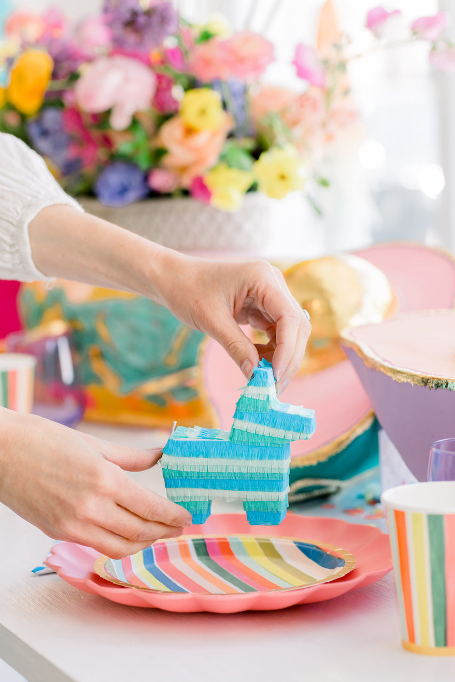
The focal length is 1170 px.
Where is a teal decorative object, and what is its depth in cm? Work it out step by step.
Pixel: (239, 455)
Edges: (182, 504), (301, 406)
Apparent size = √((301 − 182)² + (504 − 406)²) = 154 px
Physical size ≈ 10.9 cm
Depth = focal length × physical size / apparent size = 1170 × 10.9 / 154 = 82.8 cm
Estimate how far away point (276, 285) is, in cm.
89.9
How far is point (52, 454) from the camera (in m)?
0.788
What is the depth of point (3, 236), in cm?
106.2
